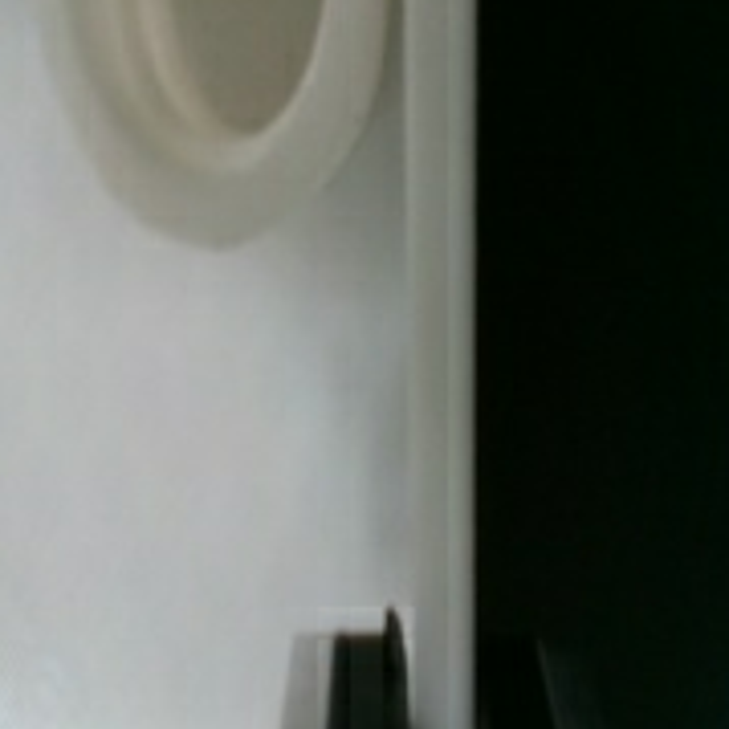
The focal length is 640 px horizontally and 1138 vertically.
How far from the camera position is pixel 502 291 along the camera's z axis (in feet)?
0.387

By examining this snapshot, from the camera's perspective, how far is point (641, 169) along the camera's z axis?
11.4 centimetres

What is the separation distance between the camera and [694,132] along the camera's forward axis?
0.112 metres

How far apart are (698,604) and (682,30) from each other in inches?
2.52

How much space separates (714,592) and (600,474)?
1.11 inches

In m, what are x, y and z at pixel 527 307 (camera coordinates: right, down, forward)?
(0.030, -0.006, 0.118)

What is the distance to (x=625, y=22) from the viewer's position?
0.109 meters

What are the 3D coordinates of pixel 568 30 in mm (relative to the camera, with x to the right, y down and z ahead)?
(35, -33, 110)

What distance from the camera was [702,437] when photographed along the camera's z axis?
0.122 metres

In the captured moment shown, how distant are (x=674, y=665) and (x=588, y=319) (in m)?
0.047

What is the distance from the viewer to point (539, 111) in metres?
0.112

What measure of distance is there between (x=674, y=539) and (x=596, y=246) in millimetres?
38

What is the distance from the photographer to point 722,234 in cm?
11.5

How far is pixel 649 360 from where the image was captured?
0.120 m

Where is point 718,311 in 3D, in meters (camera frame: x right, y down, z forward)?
(0.066, -0.006, 0.118)

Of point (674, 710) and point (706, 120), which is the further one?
point (674, 710)

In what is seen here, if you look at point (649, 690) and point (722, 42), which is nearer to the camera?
point (722, 42)

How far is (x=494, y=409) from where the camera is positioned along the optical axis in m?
0.121
